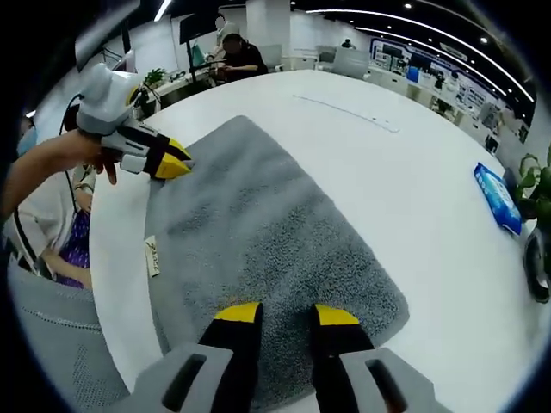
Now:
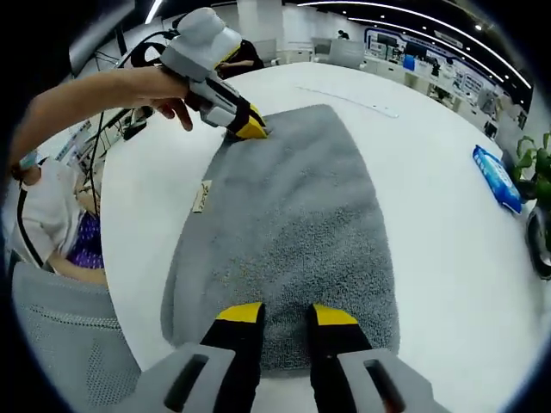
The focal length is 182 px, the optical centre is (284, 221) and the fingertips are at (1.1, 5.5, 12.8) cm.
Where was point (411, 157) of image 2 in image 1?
[409, 176]
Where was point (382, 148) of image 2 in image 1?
[378, 166]
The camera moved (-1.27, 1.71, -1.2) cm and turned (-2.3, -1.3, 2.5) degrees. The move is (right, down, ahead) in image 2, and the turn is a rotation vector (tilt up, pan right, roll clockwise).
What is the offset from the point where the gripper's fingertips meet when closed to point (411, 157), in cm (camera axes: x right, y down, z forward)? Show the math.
Same point in image 1: (409, 176)
Lens distortion: too large to triangulate
Estimated depth ≈ 21.7 cm
Right of the camera ≈ 19.7 cm
Down from the camera ≈ -9.9 cm
Offset = (right, down, depth) − fingertips = (19.7, -9.9, 21.7) − (1.1, 5.5, 12.8) = (18.6, -15.4, 8.9) cm
Would closing now pinch that exact spot? no
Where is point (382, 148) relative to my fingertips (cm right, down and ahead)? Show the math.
Same point in image 1: (378, 166)
Lens distortion: too large to triangulate
Estimated depth ≈ 22.8 cm
Right of the camera ≈ 14.7 cm
Down from the camera ≈ -10.9 cm
Offset = (right, down, depth) − fingertips = (14.7, -10.9, 22.8) − (1.1, 5.5, 12.8) = (13.6, -16.4, 10.0) cm
Would closing now pinch that exact spot? no
